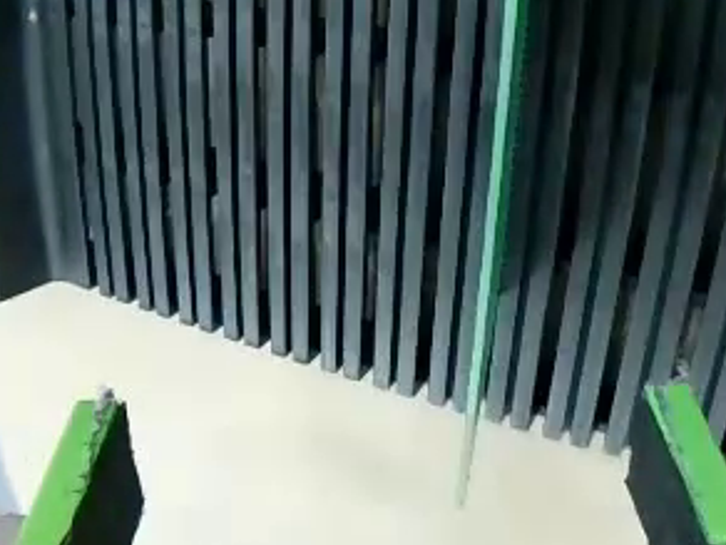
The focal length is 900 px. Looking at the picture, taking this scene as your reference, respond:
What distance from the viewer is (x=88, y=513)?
0.403 feet

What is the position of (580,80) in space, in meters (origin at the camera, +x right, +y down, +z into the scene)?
(0.046, -0.040, 0.184)

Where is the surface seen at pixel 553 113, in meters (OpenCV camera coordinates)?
(0.041, -0.034, 0.189)

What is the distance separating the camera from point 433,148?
0.668 feet

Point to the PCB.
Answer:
(513, 13)

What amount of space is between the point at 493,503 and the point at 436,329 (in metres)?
0.068

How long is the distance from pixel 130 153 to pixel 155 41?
0.034m

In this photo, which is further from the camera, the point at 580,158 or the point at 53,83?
the point at 53,83

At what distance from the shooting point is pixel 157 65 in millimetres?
229

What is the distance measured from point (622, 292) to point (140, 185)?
5.28 inches

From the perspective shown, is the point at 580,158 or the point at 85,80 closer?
the point at 580,158

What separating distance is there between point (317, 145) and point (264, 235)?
33 millimetres

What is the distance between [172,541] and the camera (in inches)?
14.08

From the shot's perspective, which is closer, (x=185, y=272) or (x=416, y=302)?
(x=416, y=302)

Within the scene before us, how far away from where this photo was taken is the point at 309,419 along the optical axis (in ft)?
0.930

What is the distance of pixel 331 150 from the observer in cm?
21.5

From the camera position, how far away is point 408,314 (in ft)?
0.743

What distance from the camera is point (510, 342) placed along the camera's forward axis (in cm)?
21.8
